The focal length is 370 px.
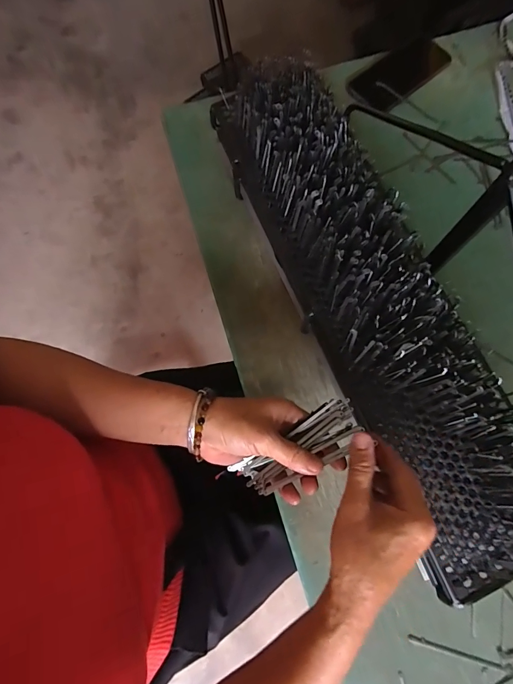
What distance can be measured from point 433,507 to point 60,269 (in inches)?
48.49

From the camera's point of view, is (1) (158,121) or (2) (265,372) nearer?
(2) (265,372)

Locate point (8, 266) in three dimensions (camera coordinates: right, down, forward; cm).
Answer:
(-82.8, -25.4, 124.6)

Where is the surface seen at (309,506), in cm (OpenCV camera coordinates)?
(6.2, 19.0, 42.3)

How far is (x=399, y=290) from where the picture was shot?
35.2 centimetres

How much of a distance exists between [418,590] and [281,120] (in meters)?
0.541

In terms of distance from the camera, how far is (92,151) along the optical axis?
1.306 m

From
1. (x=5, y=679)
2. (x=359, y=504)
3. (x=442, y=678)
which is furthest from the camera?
(x=442, y=678)

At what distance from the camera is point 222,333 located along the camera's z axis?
1163mm

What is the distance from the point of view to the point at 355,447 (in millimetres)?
304

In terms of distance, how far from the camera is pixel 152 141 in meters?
1.257

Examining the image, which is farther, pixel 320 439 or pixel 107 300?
pixel 107 300

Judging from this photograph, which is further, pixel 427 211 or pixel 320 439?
pixel 427 211

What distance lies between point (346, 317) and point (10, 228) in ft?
4.480

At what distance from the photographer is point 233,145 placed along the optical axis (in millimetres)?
472

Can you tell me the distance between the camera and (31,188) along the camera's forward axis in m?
1.279

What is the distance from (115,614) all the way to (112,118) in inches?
58.00

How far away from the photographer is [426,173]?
0.536 m

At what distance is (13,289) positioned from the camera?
1195 mm

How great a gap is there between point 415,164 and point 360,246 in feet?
0.886

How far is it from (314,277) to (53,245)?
112.8 centimetres

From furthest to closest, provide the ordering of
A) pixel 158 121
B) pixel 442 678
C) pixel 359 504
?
pixel 158 121
pixel 442 678
pixel 359 504

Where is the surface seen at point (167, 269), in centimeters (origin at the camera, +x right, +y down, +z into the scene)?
(-27.5, -22.8, 114.3)
